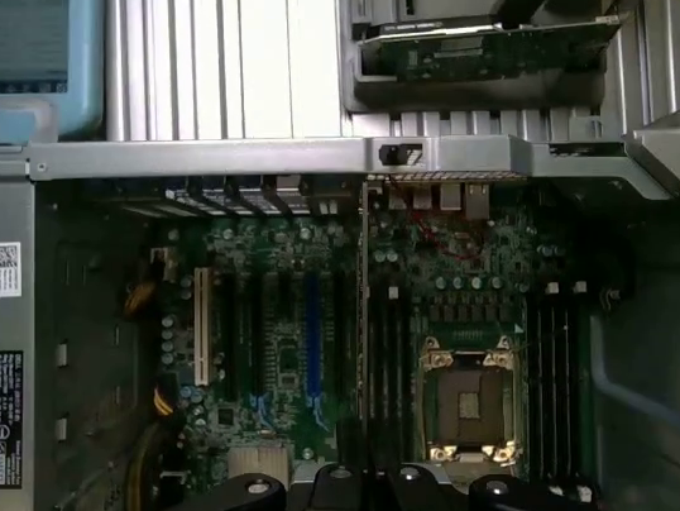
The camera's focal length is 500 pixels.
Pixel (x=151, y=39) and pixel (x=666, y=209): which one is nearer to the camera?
Pixel (x=666, y=209).
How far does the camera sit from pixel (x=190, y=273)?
About 37.5 centimeters.
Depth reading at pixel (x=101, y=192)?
About 26.4 centimeters.
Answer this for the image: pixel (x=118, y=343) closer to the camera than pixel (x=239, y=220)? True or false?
True.
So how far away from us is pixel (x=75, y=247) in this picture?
About 26.6 centimeters.
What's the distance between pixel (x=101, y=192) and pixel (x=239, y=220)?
About 12.5 centimeters.
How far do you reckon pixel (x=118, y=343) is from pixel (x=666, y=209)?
About 33.1 centimeters.
